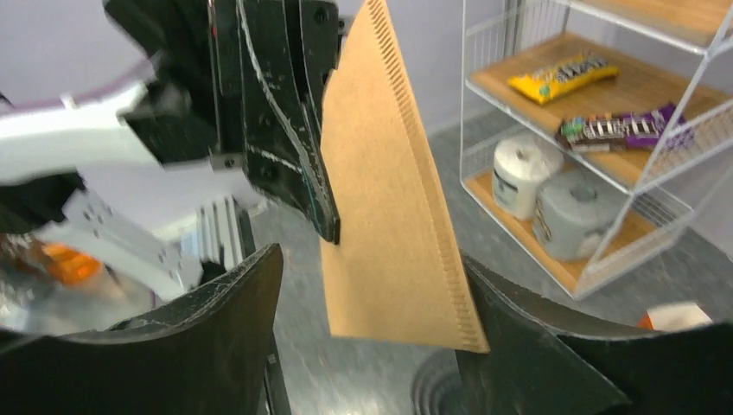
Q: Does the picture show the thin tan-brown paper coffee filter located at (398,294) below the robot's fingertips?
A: yes
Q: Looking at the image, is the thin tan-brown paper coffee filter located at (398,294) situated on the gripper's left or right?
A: right
